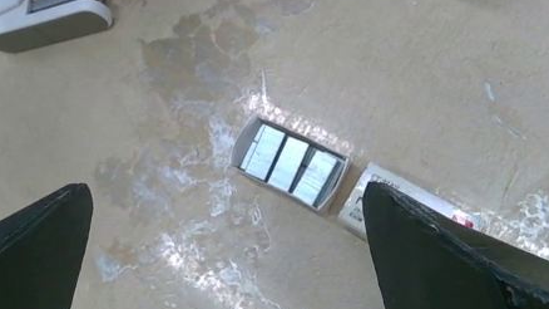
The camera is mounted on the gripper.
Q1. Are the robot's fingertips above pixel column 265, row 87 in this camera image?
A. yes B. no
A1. B. no

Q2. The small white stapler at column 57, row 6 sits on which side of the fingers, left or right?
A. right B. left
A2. B. left

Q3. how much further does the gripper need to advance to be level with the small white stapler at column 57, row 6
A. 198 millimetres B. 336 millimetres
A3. A. 198 millimetres

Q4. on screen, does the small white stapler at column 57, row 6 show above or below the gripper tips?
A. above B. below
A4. A. above

